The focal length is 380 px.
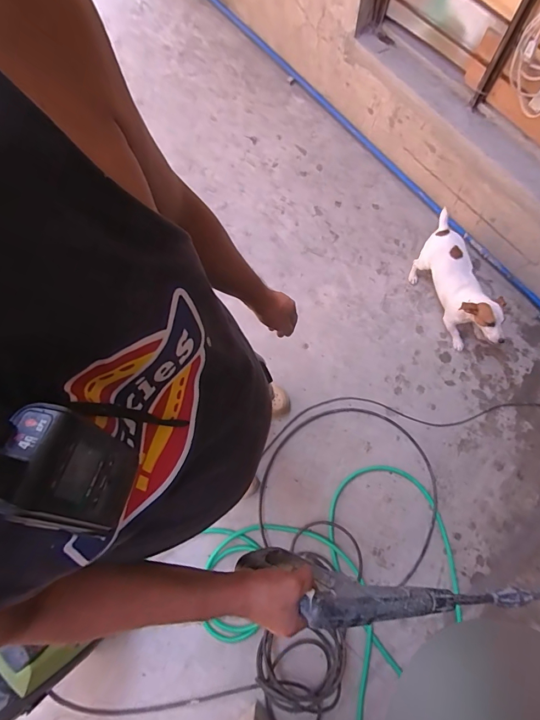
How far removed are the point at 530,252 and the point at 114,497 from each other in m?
1.705

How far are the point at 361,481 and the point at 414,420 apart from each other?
31.4cm

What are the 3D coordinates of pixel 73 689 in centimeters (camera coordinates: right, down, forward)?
(-62.7, 105.7, 125.3)

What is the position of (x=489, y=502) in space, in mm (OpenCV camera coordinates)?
(820, 532, 1370)

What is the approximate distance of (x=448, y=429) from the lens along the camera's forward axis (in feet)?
4.721

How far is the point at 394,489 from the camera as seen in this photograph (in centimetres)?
138.7

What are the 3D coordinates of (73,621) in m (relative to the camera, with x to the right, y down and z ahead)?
(-0.196, 0.262, 0.392)

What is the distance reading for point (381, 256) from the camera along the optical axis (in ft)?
5.464

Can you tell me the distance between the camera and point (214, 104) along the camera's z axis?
190.1 cm

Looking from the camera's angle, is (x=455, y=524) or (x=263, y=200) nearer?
(x=455, y=524)

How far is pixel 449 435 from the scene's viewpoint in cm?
143.1

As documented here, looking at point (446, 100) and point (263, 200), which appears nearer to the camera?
point (446, 100)

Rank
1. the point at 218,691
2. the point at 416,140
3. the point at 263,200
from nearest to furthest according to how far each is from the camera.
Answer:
the point at 218,691, the point at 416,140, the point at 263,200

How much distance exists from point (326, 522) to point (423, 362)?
2.408 ft

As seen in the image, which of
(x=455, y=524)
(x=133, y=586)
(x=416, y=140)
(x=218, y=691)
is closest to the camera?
(x=133, y=586)

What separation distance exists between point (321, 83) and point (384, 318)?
1160 mm

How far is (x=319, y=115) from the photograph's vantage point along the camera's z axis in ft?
6.091

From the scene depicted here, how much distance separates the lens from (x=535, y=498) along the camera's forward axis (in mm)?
1366

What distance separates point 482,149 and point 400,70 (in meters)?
0.441

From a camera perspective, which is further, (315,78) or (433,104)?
(315,78)

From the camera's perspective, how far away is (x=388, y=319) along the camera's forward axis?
1.581 meters

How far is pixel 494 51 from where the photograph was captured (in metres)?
1.227

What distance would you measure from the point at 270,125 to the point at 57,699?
2.389 meters
